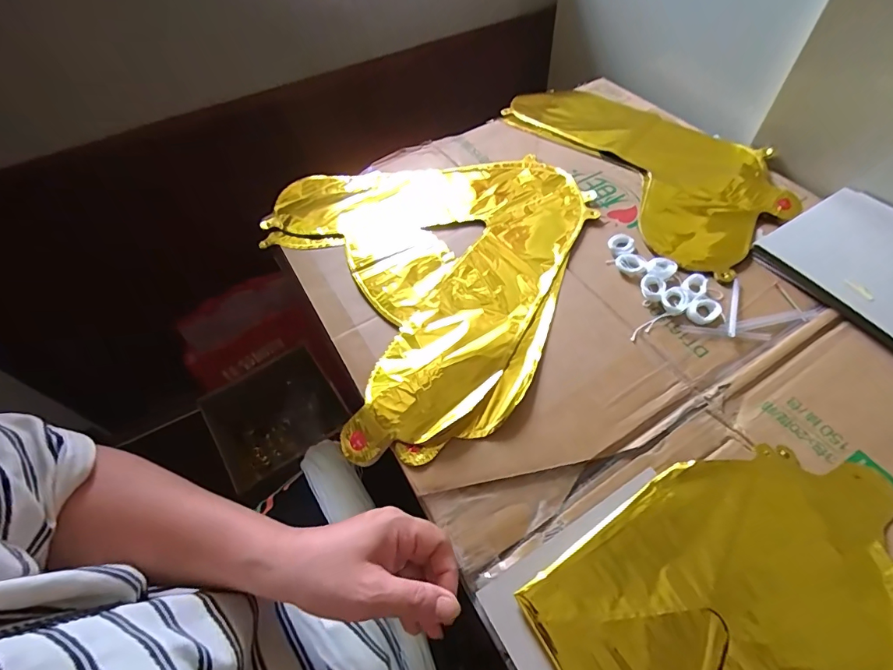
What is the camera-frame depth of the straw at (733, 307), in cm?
42.1
